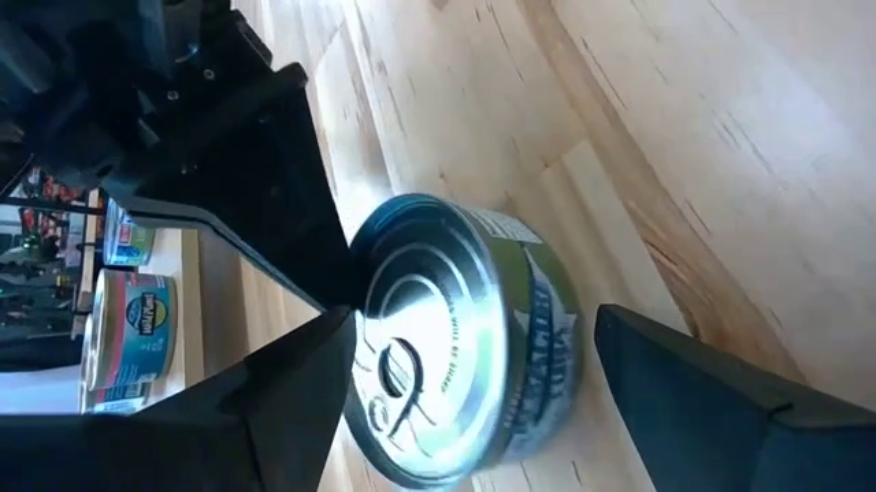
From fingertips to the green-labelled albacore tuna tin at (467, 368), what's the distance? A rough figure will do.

1 cm

